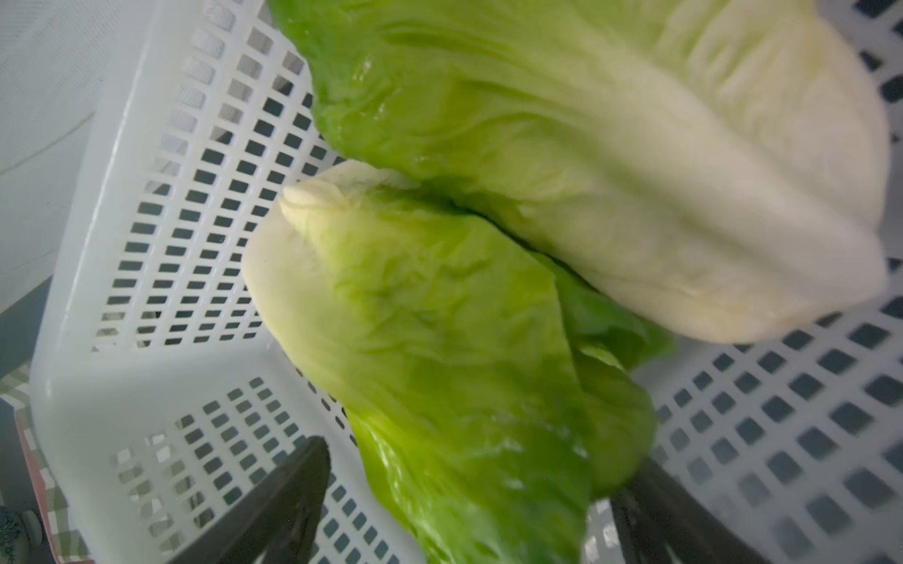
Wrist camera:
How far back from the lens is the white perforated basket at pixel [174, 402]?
194 millimetres
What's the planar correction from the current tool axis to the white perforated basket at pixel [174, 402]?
Left 177 millimetres; down 63 millimetres
